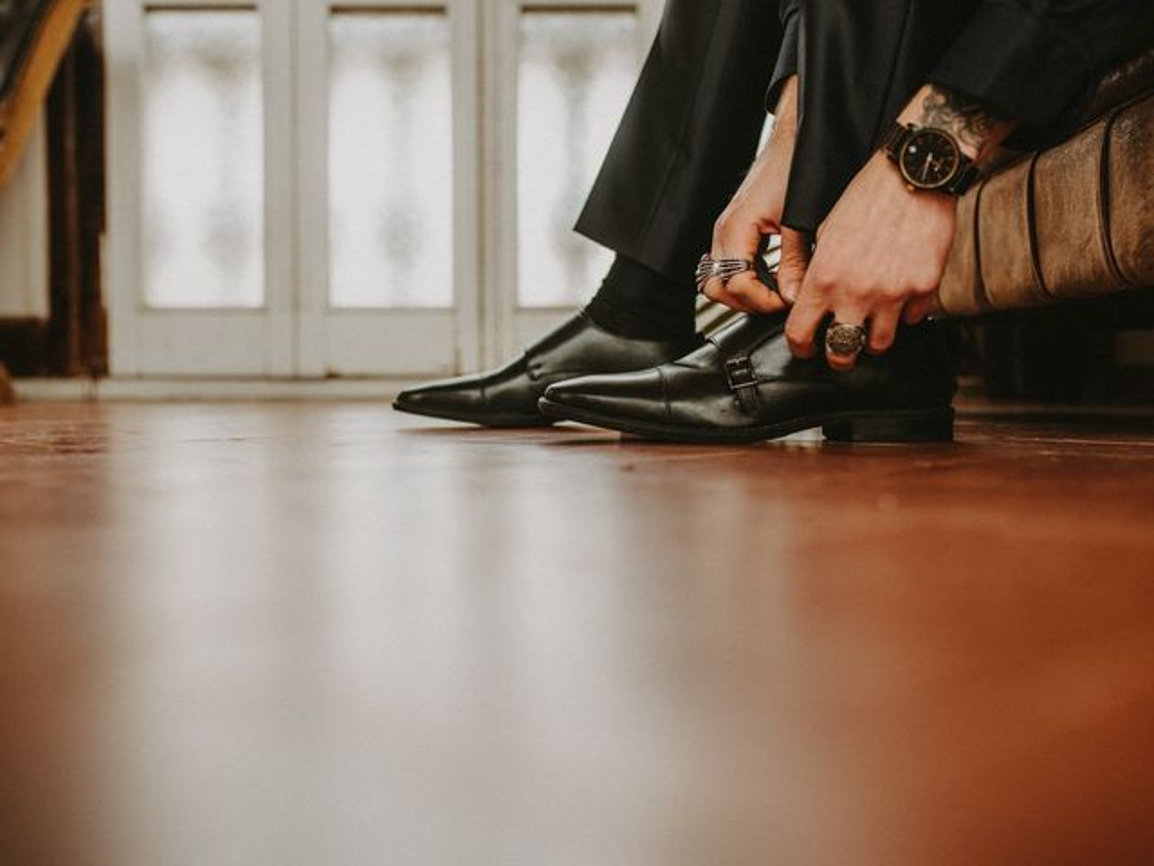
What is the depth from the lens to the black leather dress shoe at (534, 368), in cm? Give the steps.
Opposite edges: (393, 407), (700, 337)
Actual span parallel to the image plane ≈ 33.2 cm
Apparent span = √((700 − 393)² + (407 − 337)²) = 315 px
Focal length ≈ 1030 px
Depth = focal length × actual span ÷ apparent span = 1030 × 33.2 ÷ 315 = 108.6 cm
